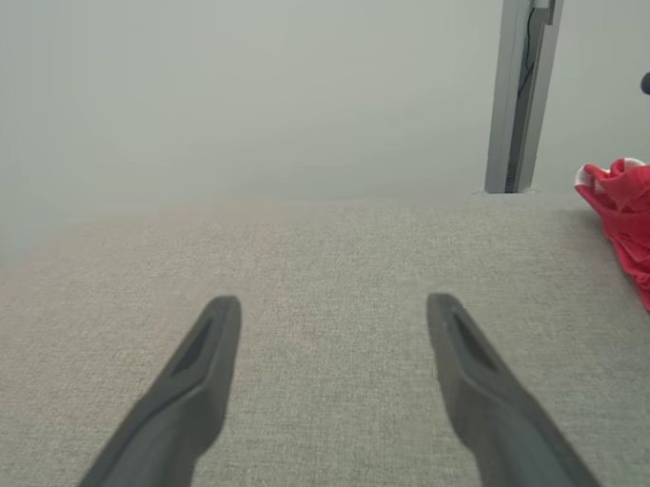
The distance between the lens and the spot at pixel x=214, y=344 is 8.3 centimetres.
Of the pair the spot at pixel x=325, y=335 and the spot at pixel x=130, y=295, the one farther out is the spot at pixel x=130, y=295.
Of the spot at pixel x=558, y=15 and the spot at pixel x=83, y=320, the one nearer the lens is the spot at pixel x=83, y=320.
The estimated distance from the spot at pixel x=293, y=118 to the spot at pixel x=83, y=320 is 45.7 centimetres.
